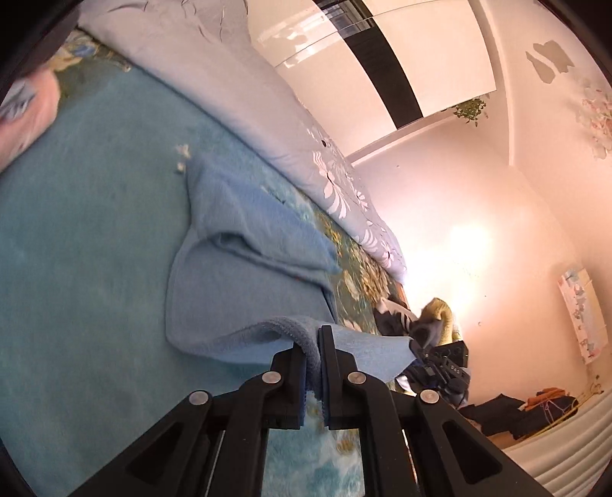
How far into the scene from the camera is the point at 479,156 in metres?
2.258

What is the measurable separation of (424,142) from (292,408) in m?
3.816

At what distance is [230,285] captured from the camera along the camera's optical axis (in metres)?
0.264

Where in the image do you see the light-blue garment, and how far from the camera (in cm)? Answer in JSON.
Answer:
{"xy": [244, 275], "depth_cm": 29.3}

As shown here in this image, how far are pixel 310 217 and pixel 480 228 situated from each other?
2.363 metres

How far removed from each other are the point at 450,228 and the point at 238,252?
2.590 meters

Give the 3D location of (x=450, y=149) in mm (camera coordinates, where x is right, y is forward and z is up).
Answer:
(1971, 2560, 1676)

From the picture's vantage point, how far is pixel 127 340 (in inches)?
5.36

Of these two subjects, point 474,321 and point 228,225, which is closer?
point 228,225

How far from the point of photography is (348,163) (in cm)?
158.3

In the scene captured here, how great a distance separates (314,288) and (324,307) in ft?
0.128

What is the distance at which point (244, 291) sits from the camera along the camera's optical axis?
0.914 ft

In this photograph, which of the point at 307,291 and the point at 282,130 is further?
the point at 282,130

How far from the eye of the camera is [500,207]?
1.931 m

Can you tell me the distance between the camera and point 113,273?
145 mm

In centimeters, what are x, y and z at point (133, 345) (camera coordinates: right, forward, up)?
(-13.9, 13.9, -6.0)

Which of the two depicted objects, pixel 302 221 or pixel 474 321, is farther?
pixel 474 321

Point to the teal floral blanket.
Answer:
(84,275)

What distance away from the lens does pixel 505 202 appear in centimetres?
189.8
